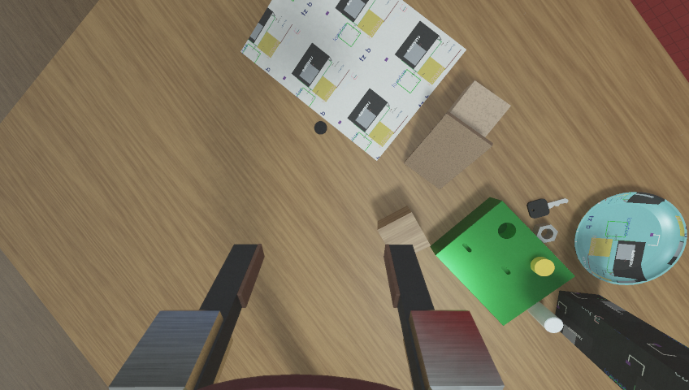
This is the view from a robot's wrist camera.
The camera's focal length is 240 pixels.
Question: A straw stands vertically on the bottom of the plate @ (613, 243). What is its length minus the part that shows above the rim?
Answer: 12mm

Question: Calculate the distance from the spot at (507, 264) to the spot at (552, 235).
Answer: 87mm

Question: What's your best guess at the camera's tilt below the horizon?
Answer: 79 degrees

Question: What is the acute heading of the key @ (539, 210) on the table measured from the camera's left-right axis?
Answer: 19 degrees

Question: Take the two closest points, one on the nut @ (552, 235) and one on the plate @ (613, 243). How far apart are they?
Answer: 24mm

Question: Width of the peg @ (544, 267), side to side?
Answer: 25mm

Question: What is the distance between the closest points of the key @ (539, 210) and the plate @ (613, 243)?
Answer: 26mm

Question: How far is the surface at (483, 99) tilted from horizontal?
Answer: 0 degrees

